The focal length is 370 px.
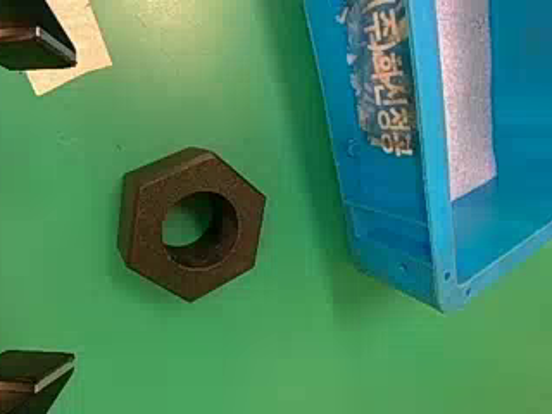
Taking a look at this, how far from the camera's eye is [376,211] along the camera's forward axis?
1.002ft

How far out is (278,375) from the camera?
35.4cm

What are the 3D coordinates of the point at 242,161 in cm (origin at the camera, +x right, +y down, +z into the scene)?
(-2.7, -3.6, 29.2)

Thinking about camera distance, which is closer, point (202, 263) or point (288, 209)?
point (202, 263)

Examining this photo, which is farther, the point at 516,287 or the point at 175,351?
the point at 516,287

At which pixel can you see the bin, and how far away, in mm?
(433,171), 246 mm

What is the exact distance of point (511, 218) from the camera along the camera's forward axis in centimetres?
35.6

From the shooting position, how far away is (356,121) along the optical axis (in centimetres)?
30.9

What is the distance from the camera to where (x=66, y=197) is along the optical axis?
0.236 metres

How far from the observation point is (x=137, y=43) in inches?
9.40

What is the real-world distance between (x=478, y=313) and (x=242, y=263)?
15.60 inches

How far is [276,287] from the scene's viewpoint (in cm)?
33.2

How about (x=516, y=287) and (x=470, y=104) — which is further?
(x=516, y=287)

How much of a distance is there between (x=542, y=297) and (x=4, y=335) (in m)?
0.678

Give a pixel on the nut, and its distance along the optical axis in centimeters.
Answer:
[150, 211], 21.4 centimeters

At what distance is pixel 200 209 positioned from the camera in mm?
284

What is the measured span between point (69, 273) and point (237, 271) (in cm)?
11.4

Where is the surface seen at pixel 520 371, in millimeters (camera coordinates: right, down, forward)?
(381, 258, 593)

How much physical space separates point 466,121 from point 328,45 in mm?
196
